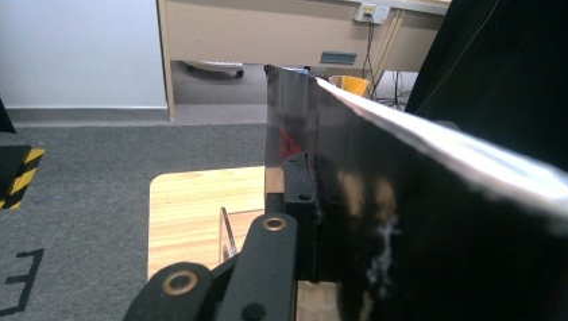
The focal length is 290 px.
Guess how far pixel (223,122) is from the lens. Give it in meters. Answer in JSON. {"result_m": 1.61}
Using depth, how far is pixel (240,85) from pixel (400,26) in meters? Answer in JSON. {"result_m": 1.01}
Could you check which is nearer to the camera, pixel (146,31) or pixel (385,73)? Answer in JSON. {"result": "pixel (146,31)"}
Looking at this photo, what's the depth of pixel (240,85) in meters? Answer in JSON. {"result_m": 1.94}
Tell me: pixel (84,262) or pixel (159,142), which is nearer the camera? Answer in JSON. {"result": "pixel (84,262)"}
Estimate how far from the lens pixel (400,26) is. Give it in meters. Answer in JSON. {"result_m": 1.57}
